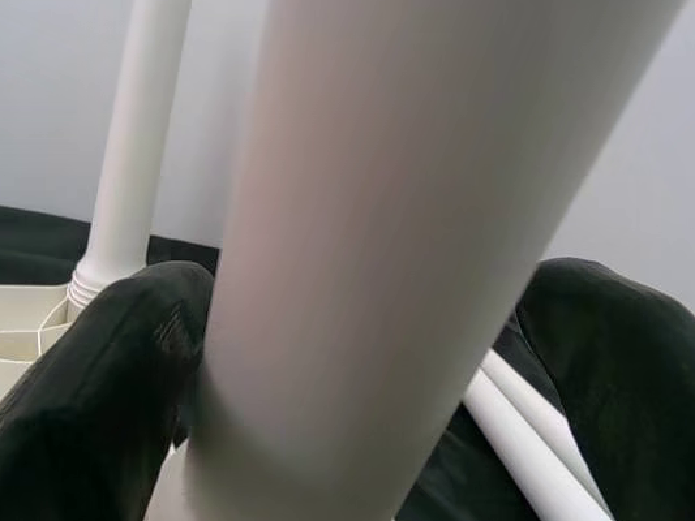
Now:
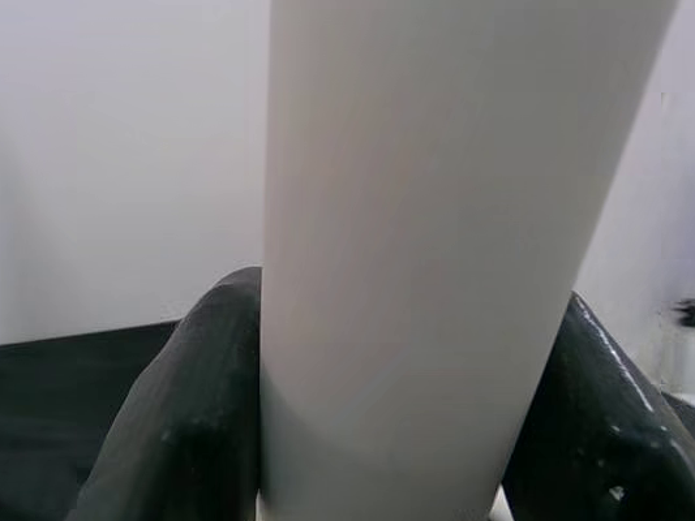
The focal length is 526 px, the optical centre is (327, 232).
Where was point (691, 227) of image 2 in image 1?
out of view
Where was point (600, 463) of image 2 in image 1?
on the gripper
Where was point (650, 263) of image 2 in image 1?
out of view
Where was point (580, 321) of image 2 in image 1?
on the gripper
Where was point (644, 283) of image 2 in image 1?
out of view
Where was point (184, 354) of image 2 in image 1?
on the gripper
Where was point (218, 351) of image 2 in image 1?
on the gripper
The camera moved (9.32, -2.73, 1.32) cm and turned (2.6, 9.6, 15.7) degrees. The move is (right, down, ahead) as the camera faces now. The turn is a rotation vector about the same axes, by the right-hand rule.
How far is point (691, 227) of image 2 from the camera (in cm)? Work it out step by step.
Same point in image 1: out of view, so can't triangulate
Depth ≈ 87.0 cm
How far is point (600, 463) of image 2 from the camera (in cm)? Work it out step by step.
Same point in image 1: it moves with the camera, so can't triangulate
Depth ≈ 5.6 cm
